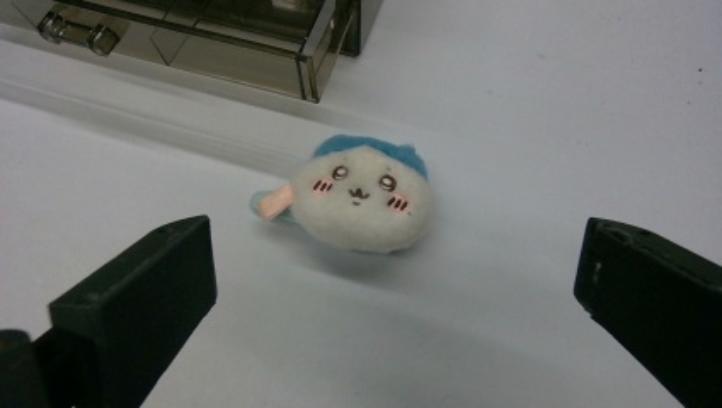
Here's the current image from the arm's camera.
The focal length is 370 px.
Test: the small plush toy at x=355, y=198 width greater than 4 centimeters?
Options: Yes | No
Yes
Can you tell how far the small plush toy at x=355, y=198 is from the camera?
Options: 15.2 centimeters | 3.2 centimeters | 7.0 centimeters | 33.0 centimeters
15.2 centimeters
